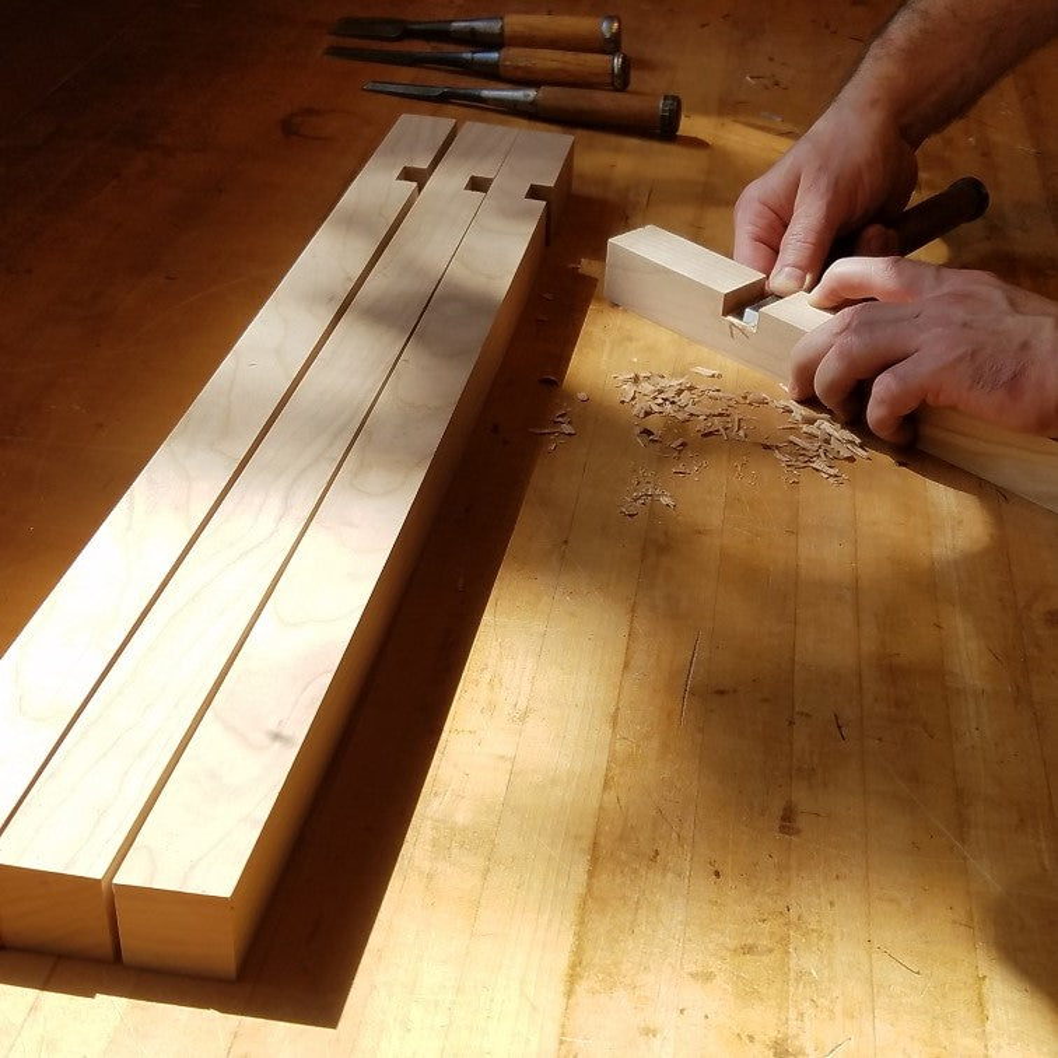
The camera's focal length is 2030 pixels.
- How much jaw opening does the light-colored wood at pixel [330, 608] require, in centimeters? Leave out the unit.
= 5.0
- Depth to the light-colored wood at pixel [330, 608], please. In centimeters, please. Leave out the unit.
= 93.9
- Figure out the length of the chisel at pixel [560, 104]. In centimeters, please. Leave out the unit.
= 22.5
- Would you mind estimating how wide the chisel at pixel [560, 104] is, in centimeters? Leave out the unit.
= 2.2
